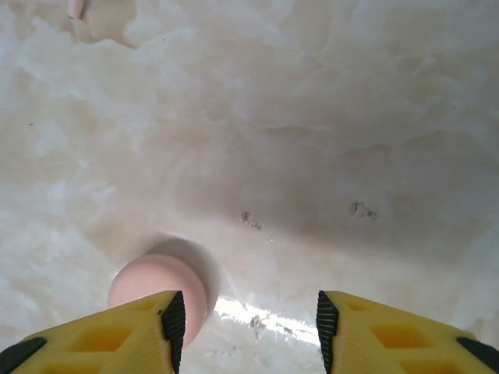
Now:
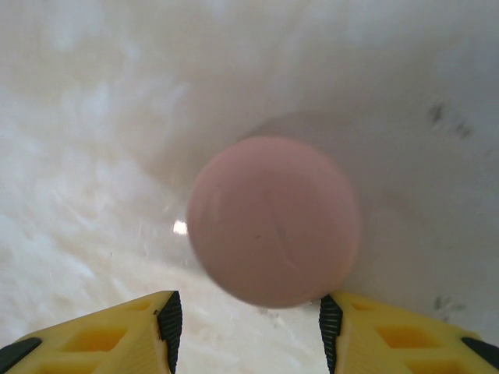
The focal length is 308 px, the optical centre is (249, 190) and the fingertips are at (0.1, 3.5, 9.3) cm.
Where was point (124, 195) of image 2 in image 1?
[68, 251]
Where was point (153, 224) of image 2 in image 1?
[86, 271]
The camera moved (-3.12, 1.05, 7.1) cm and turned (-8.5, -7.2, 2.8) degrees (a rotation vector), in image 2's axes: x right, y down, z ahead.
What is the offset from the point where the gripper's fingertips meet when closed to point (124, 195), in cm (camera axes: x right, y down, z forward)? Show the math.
Match in image 1: (68, 251)
Lens distortion: small, but the shift is too small to rely on once the turn is undone
Estimated depth: about 11.4 cm
Right of the camera = (x - centre x) * depth / focal length = (124 - 249) * 11.4 / 308 = -4.6 cm
Down from the camera = (y - centre y) * depth / focal length = (195 - 190) * 11.4 / 308 = 0.2 cm
From the fingertips = (right, down, depth) - fingertips = (-4.6, 0.2, 11.4) - (0.1, 3.5, 9.3) = (-4.7, -3.3, 2.1) cm
If I closed now, would that point be between the fingertips? no
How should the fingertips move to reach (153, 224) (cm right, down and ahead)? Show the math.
Match in image 1: (86, 271)
Lens distortion: small, but the shift is too small to rely on once the turn is undone
Estimated depth: about 11.3 cm
Right of the camera = (x - centre x) * depth / focal length = (153 - 249) * 11.3 / 308 = -3.5 cm
Down from the camera = (y - centre y) * depth / focal length = (224 - 190) * 11.3 / 308 = 1.2 cm
From the fingertips = (right, down, depth) - fingertips = (-3.5, 1.2, 11.3) - (0.1, 3.5, 9.3) = (-3.6, -2.3, 2.0) cm
If I closed now, would that point be between the fingertips? no
